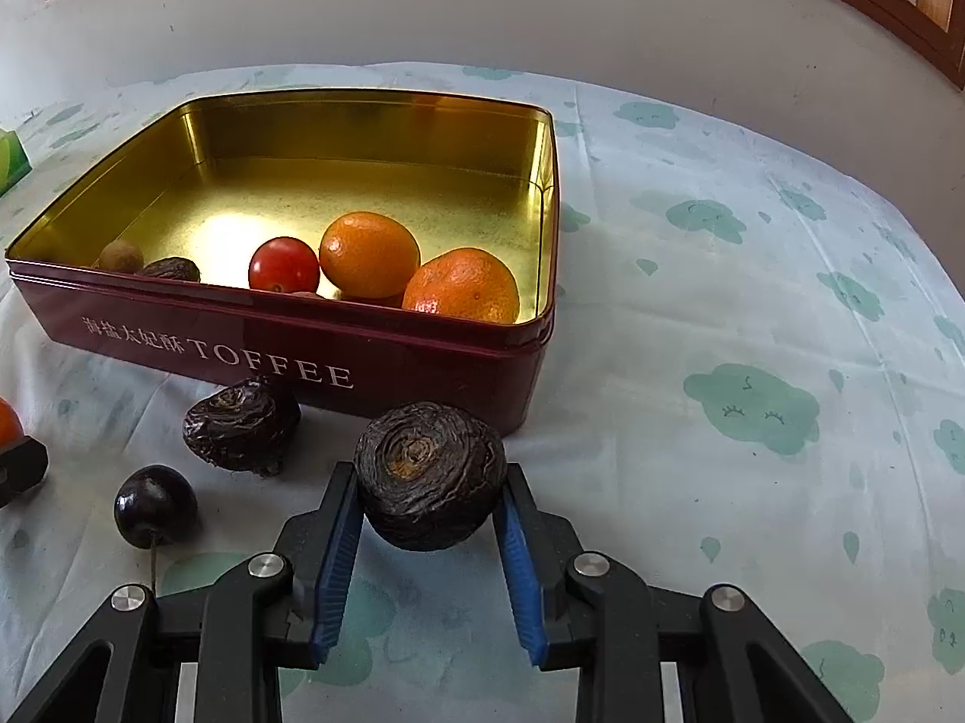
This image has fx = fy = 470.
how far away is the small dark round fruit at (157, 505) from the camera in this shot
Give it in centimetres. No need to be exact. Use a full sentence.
The z-distance from the camera to the small dark round fruit at (157, 505) is 11 cm.
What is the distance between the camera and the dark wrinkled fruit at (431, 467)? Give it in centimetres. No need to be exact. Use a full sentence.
From the viewpoint of this photo, the dark wrinkled fruit at (431, 467) is 11 cm away.
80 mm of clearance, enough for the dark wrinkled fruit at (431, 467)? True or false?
True
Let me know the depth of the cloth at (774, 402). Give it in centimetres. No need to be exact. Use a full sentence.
Looking through the camera, the cloth at (774, 402) is about 16 cm away.
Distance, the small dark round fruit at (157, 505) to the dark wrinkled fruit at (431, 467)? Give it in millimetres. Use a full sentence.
From the small dark round fruit at (157, 505) to the dark wrinkled fruit at (431, 467) it is 80 mm.
